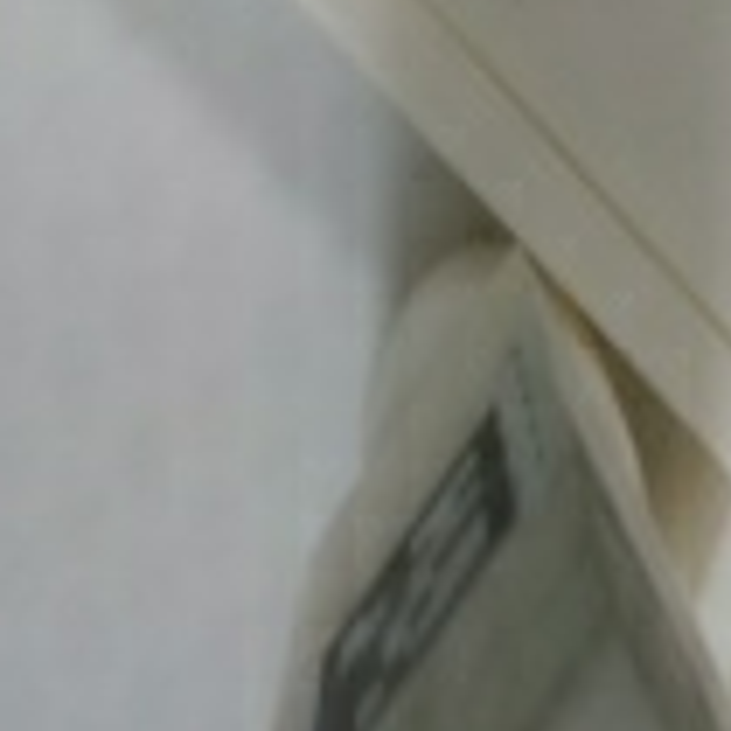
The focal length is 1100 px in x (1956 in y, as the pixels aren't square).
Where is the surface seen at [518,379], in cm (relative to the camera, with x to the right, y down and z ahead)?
(1.3, 0.1, 9.5)

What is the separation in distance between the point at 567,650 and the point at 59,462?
0.101 metres

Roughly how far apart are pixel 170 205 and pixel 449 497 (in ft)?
0.196

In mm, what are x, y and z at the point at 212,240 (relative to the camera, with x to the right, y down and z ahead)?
(-19, -9, 141)

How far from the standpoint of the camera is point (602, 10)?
0.111 metres

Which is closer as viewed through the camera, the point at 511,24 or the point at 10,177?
the point at 511,24

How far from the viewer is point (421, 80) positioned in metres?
0.113

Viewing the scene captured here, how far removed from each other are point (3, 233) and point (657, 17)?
8.1 centimetres

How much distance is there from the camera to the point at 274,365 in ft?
0.466

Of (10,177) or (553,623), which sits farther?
(10,177)

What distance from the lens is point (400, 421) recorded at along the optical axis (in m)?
0.125

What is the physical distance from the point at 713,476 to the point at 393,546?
0.040 metres

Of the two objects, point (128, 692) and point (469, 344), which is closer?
point (469, 344)

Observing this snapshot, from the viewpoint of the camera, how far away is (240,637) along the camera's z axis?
0.147m

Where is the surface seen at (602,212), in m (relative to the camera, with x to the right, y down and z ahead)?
(0.025, -0.009, 0.114)

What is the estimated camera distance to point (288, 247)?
0.140 meters

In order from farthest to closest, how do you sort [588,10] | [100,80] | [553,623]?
[100,80] > [588,10] > [553,623]

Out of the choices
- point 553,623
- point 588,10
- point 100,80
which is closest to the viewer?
point 553,623

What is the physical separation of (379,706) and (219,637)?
0.235ft

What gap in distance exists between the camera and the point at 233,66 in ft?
0.452

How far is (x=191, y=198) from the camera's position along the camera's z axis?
0.460 feet

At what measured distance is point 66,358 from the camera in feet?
0.471
